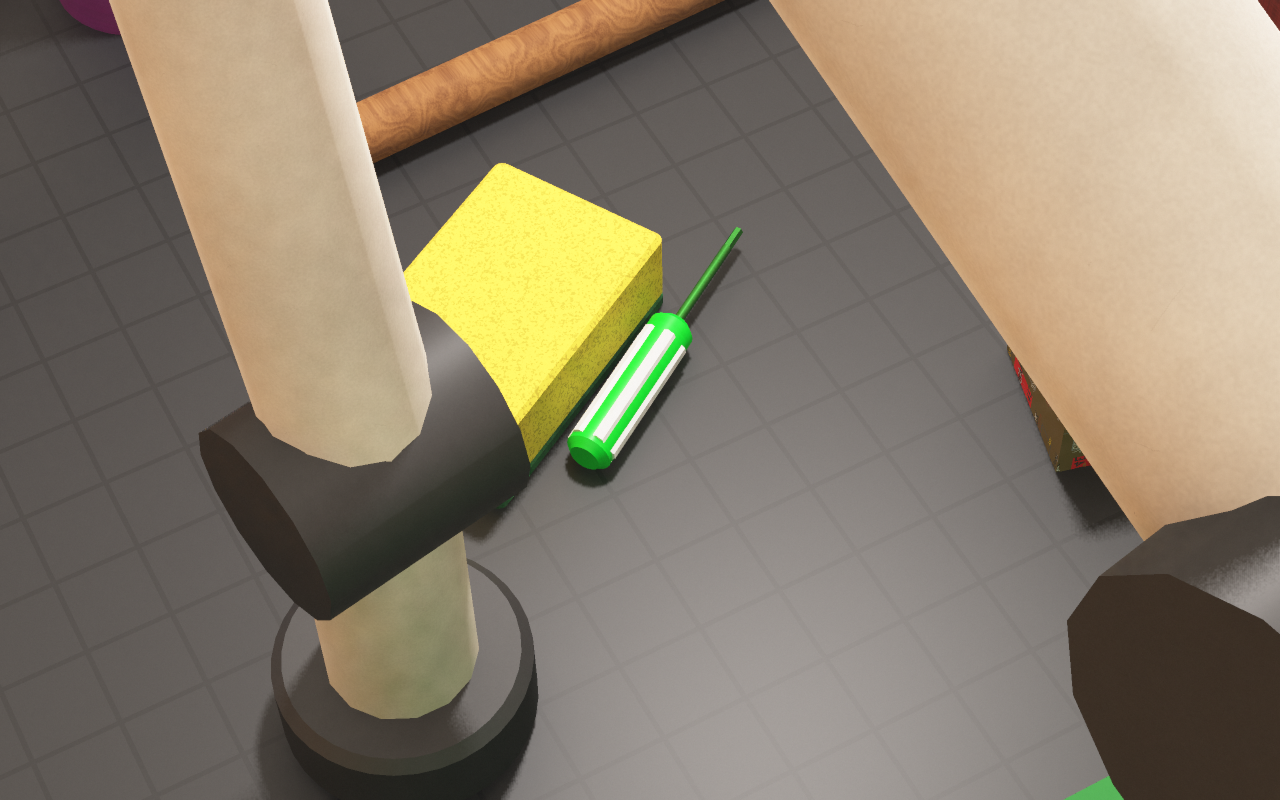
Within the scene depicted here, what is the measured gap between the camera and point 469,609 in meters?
0.82

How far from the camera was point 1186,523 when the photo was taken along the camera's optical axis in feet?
1.03

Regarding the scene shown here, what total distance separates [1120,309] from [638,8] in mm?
745

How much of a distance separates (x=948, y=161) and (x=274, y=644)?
0.57m

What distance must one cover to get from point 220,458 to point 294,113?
0.468 ft

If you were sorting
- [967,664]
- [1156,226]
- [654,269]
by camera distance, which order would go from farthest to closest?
[654,269] > [967,664] > [1156,226]

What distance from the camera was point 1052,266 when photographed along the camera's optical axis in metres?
0.31

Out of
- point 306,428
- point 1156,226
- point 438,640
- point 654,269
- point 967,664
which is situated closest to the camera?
point 1156,226

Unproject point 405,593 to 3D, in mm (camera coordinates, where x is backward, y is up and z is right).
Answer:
(-773, -59, -71)

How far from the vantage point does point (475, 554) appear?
0.91 m

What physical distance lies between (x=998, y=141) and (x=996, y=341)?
656 mm

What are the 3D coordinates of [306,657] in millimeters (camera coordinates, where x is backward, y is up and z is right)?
(-847, -86, -111)

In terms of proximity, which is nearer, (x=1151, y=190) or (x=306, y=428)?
(x=1151, y=190)

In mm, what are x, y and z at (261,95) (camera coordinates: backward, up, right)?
(-628, 75, -93)

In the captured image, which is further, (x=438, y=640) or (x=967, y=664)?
(x=967, y=664)

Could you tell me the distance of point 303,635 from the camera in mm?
852

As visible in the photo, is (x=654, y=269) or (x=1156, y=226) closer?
(x=1156, y=226)

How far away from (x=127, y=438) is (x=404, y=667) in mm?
193

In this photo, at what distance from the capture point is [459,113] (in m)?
1.02

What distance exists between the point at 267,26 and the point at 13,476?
0.37m

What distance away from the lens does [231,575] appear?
2.979 feet

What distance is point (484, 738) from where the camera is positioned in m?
0.83

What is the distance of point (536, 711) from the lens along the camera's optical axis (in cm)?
86.8
